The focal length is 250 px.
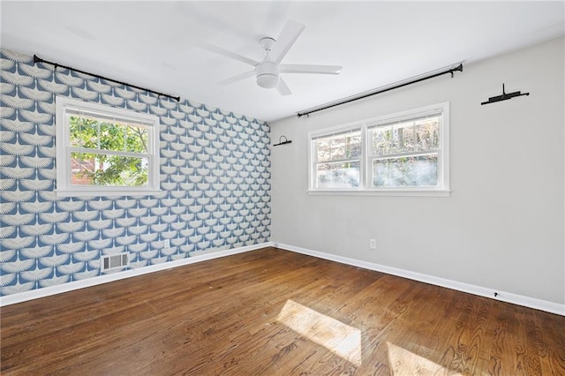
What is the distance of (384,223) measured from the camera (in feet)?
11.8

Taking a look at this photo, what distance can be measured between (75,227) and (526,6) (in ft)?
16.0

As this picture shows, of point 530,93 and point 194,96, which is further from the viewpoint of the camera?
point 194,96

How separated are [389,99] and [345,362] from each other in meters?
3.21

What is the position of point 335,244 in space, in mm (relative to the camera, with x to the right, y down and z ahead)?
(865, 938, 4188)

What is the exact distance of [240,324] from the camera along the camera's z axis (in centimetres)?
221

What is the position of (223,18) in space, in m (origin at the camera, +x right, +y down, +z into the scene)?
(-0.50, -1.44, 2.15)

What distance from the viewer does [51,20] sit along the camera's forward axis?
86.0 inches

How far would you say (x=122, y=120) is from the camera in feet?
11.3

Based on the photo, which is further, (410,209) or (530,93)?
(410,209)

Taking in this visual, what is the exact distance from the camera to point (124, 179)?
3488 millimetres

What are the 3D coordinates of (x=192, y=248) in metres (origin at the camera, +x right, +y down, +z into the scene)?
(-1.46, 0.98, 4.11)

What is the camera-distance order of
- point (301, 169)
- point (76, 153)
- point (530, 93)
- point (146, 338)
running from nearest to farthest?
point (146, 338) < point (530, 93) < point (76, 153) < point (301, 169)

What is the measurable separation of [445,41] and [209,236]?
13.3 feet

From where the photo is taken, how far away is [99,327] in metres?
2.18

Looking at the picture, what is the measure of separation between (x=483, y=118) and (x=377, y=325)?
2463 millimetres

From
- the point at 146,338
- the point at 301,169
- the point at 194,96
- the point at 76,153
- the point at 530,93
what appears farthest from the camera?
the point at 301,169

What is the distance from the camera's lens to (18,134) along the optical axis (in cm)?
269

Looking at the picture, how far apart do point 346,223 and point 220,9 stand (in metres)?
3.21

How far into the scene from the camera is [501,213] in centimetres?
268

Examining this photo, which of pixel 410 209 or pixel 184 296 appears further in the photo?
pixel 410 209

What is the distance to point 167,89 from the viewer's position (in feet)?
12.0

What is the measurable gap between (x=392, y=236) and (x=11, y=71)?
15.8 feet
